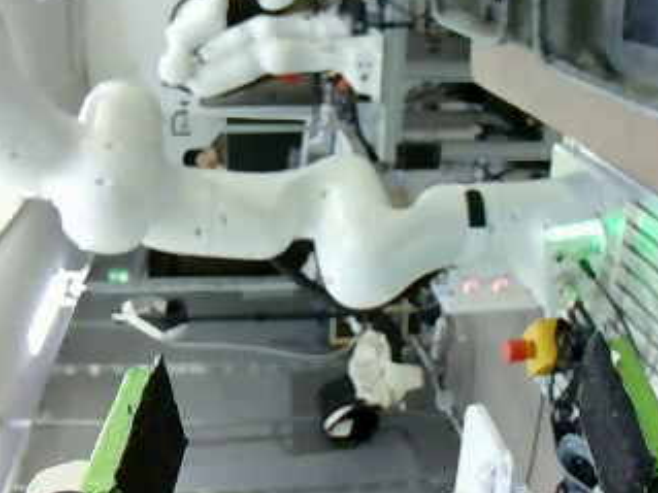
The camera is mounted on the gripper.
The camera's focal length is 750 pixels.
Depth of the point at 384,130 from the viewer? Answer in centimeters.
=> ~244 cm
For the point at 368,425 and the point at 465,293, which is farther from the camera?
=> the point at 368,425
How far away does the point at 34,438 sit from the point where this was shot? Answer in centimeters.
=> ~383 cm
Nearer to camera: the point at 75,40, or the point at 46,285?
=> the point at 46,285
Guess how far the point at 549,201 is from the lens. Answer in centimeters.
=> ~99 cm
